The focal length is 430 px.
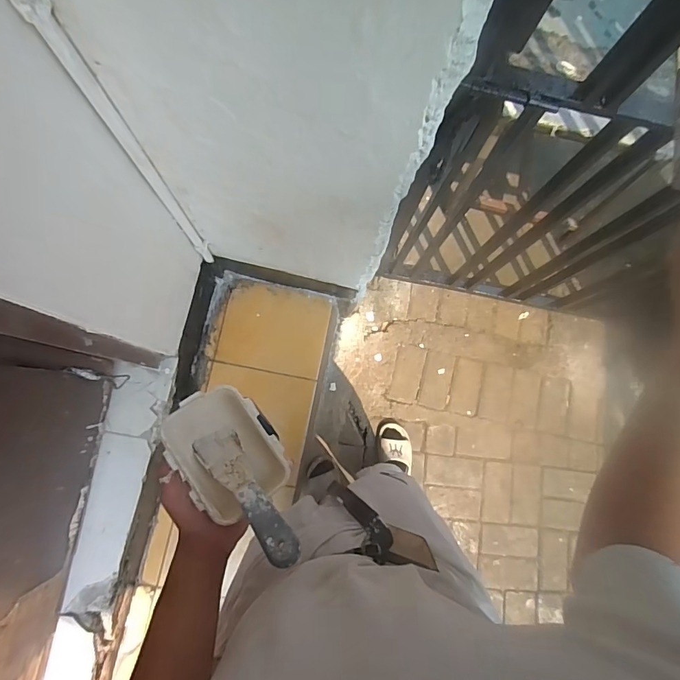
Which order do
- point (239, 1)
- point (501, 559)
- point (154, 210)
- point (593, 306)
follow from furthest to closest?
point (593, 306) > point (501, 559) > point (154, 210) > point (239, 1)

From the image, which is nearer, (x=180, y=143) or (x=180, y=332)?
(x=180, y=143)

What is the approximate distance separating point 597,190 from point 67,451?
116.3 cm

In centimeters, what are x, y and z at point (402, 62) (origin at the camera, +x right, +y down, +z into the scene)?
(6.0, -25.8, 40.1)

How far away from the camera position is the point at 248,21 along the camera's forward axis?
0.40 meters

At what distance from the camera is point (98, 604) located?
0.96 metres

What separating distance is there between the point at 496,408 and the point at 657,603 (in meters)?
1.29

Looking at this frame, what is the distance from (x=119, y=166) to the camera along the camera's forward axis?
654 mm

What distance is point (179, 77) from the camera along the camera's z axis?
0.50 meters

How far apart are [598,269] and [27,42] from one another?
1673mm

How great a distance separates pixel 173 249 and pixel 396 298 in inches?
33.05

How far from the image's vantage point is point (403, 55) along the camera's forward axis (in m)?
0.39

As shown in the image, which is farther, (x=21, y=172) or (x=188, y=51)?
(x=21, y=172)

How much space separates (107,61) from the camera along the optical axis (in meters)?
0.50

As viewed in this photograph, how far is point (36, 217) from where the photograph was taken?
0.55 metres

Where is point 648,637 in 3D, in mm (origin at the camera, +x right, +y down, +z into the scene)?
(188, 181, 246)

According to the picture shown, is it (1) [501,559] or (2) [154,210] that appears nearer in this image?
(2) [154,210]

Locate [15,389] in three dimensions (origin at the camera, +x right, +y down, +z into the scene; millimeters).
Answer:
(-502, 78, 698)

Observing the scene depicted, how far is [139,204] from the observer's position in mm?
742

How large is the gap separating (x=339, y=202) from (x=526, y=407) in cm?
115.5

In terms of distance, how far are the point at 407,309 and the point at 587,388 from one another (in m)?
0.71

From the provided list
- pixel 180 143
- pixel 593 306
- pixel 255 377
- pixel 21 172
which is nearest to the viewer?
pixel 21 172

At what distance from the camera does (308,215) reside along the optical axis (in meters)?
0.79
